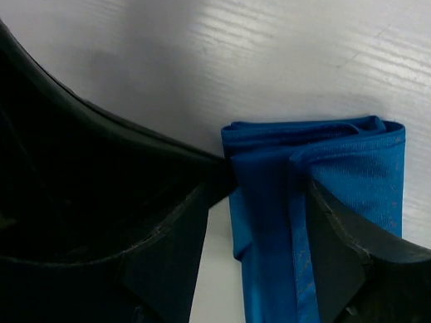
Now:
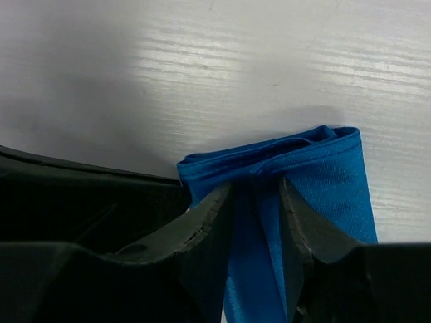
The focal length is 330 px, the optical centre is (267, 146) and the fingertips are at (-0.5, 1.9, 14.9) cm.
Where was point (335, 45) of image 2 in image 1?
[406, 36]
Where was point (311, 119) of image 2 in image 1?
[364, 107]
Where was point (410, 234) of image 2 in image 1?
out of view
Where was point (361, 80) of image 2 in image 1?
[425, 76]
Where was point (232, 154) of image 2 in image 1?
[279, 128]
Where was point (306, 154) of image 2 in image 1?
[350, 145]
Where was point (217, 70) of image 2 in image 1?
[282, 42]
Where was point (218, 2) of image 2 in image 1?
out of view
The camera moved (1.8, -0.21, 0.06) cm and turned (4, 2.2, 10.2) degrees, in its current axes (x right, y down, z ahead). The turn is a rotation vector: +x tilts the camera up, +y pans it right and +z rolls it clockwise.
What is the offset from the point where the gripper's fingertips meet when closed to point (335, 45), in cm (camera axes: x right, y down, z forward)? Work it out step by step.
In image 1: (406, 36)
Lens distortion: small
With the camera's turn undone = (406, 36) rotated by (-4, -2.2, -10.2) degrees = (370, 42)
Parallax in x = 370 - 335 = 35 px
Pixels from centre = 370 - 267 = 103 px
Depth = (focal length * move right - pixels from centre * move ahead) / parallax = (330 * 1.8 - 103 * 0.06) / 35 = (594 - 6.18) / 35 = 587.82 / 35 = 16.8 cm
Right of the camera = (x - centre x) * depth / focal length = (335 - 267) * 16.8 / 330 = 3.5 cm
Down from the camera = (y - centre y) * depth / focal length = (45 - 146) * 16.8 / 330 = -5.1 cm
Offset = (right, down, depth) - fingertips = (3.5, -5.1, 16.8) - (-0.5, 1.9, 14.9) = (4.0, -7.0, 1.9) cm
Would the fingertips close on that exact spot? no
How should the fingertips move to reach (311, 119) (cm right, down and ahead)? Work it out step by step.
In image 1: (364, 107)
Lens distortion: small
With the camera's turn undone = (364, 107) rotated by (-4, -2.2, -10.2) degrees = (344, 115)
Parallax in x = 344 - 311 = 33 px
Pixels from centre = 344 - 267 = 77 px
Depth = (focal length * move right - pixels from centre * move ahead) / parallax = (330 * 1.8 - 77 * 0.06) / 33 = (594 - 4.62) / 33 = 589.38 / 33 = 17.9 cm
Right of the camera = (x - centre x) * depth / focal length = (311 - 267) * 17.9 / 330 = 2.4 cm
Down from the camera = (y - centre y) * depth / focal length = (119 - 146) * 17.9 / 330 = -1.5 cm
Offset = (right, down, depth) - fingertips = (2.4, -1.5, 17.9) - (-0.5, 1.9, 14.9) = (2.9, -3.4, 3.0) cm
Would the fingertips close on that exact spot? no
